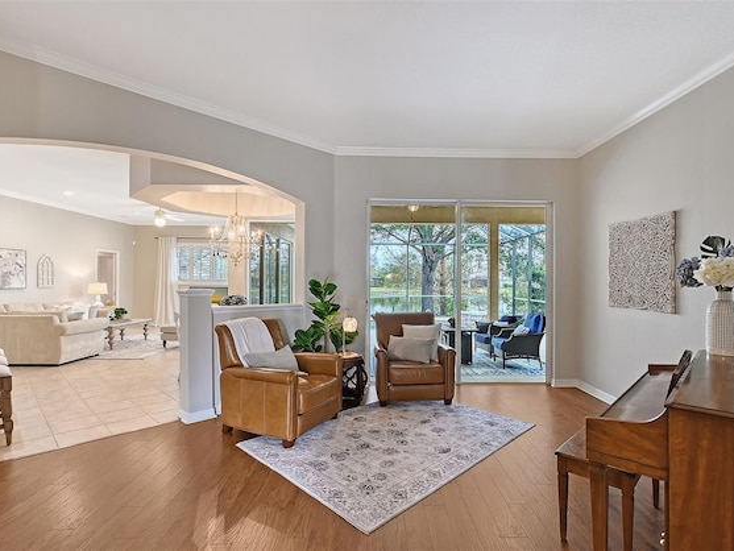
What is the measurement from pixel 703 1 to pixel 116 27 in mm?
3640

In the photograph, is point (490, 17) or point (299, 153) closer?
point (490, 17)

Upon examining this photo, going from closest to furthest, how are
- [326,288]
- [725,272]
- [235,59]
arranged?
[725,272] < [235,59] < [326,288]

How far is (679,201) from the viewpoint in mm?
3488

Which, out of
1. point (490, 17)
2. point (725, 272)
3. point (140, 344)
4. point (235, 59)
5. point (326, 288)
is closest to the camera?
point (725, 272)

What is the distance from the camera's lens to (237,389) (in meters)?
3.41

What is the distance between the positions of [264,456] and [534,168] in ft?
15.0

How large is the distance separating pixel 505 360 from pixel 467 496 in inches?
145

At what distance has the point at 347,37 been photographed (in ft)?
8.89

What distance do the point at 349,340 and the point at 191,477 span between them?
7.60 ft

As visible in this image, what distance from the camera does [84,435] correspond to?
11.5ft

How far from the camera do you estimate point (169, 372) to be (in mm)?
5908

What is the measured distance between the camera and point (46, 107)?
2.96 metres

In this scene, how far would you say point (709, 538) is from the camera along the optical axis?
1.31m

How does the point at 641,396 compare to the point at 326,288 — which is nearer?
the point at 641,396

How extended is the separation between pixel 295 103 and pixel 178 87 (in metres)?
1.01

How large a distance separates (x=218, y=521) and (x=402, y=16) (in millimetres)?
3177

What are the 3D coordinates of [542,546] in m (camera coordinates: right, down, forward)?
(0.90, 1.39, 2.03)

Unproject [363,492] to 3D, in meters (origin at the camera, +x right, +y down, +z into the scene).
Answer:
(-0.02, 1.37, 2.53)

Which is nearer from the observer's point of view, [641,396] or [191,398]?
[641,396]

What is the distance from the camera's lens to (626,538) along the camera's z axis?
1814 mm

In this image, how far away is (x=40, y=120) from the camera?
2.93m

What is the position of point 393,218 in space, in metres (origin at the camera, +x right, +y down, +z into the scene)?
(0.36, -0.76, 5.30)
